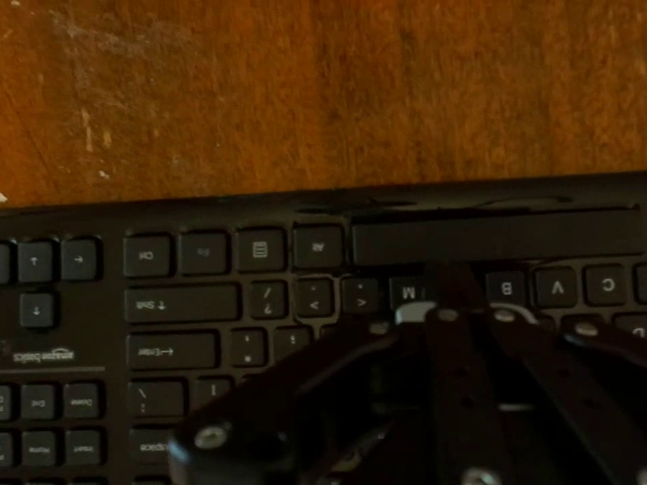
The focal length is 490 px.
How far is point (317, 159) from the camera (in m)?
0.214
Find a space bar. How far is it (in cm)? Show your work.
Pixel: (499, 236)
Edge pixels: (352, 245), (644, 230)
Size in the image = √((644 - 352)² + (245 - 230)²) = 292 px
Actual size ≈ 11.1 cm
Distance = focal length × actual size / size in the image = 490 × 11.1 / 292 = 18.6 cm
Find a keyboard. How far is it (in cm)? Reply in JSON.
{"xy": [40, 337], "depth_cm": 20.8}
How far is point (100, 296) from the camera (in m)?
0.207
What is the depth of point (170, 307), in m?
0.202
